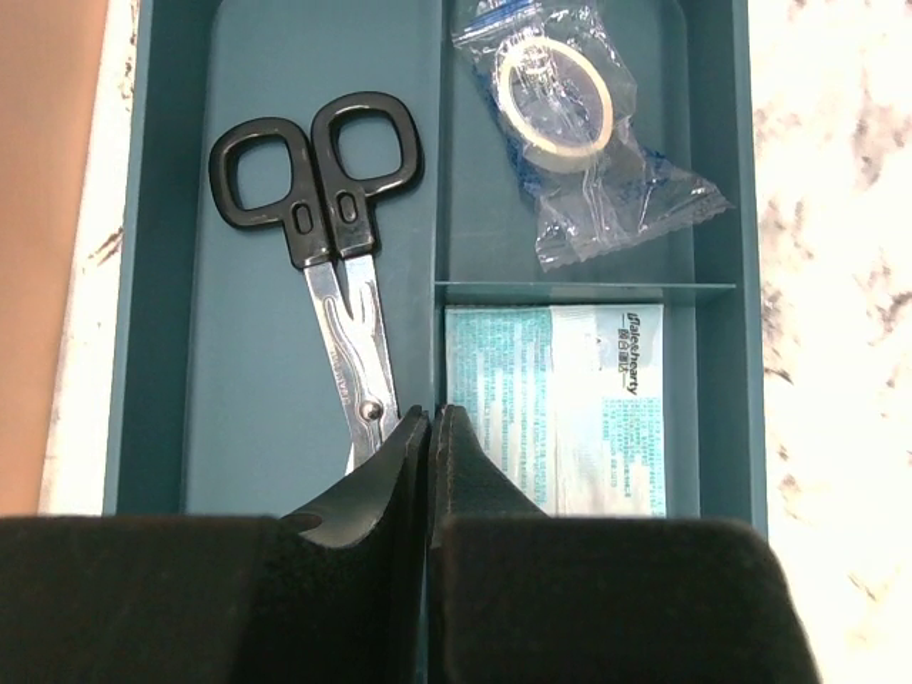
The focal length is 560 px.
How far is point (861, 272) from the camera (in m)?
0.162
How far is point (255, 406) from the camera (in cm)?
15.9
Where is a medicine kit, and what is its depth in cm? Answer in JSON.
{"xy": [476, 205], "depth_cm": 16.2}
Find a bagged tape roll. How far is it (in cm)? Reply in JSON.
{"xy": [552, 93], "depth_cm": 15.3}
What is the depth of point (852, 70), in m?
0.166
